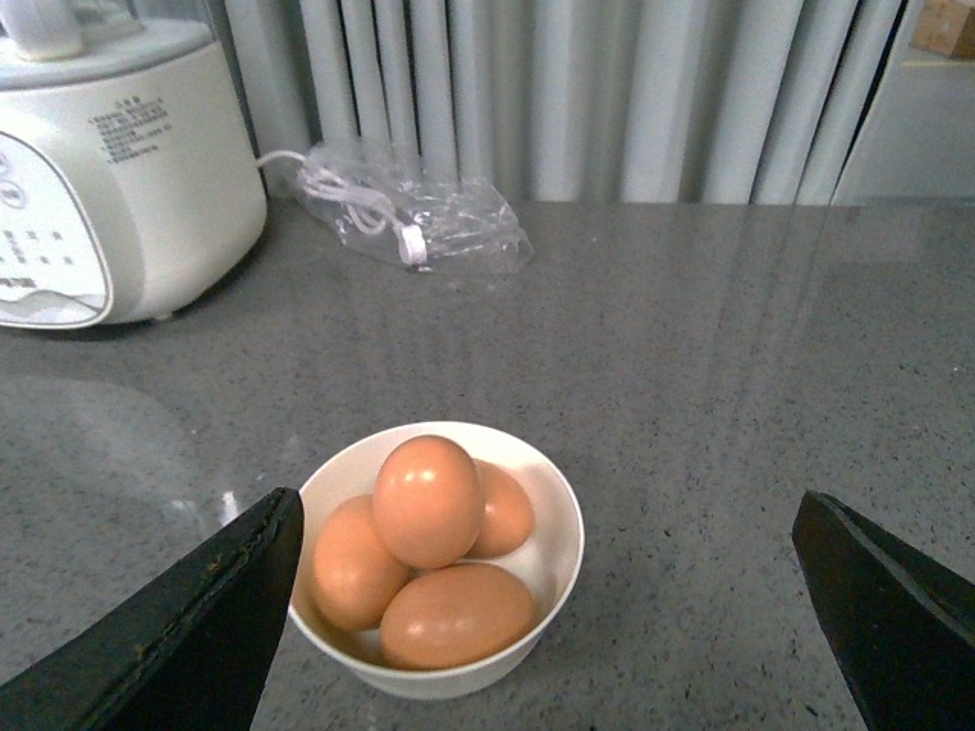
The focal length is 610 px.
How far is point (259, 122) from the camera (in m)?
0.58
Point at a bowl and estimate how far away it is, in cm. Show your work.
Position in the image: (546, 562)
Edge pixels: (425, 699), (451, 422)
Apparent size = √((451 − 425)² + (699 − 422)²) = 278 px
True size ≈ 11.6 cm
Depth = focal length × true size ÷ apparent size = 610 × 11.6 ÷ 278 = 25.5 cm
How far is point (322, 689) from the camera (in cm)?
23.4
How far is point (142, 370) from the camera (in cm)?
40.1
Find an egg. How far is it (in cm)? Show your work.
Position in the image: (462, 612)
Edge pixels: (380, 638), (529, 594)
Apparent size = √((529 − 380)² + (638 − 594)²) = 155 px
True size ≈ 5.6 cm
Depth = focal length × true size ÷ apparent size = 610 × 5.6 ÷ 155 = 22.0 cm
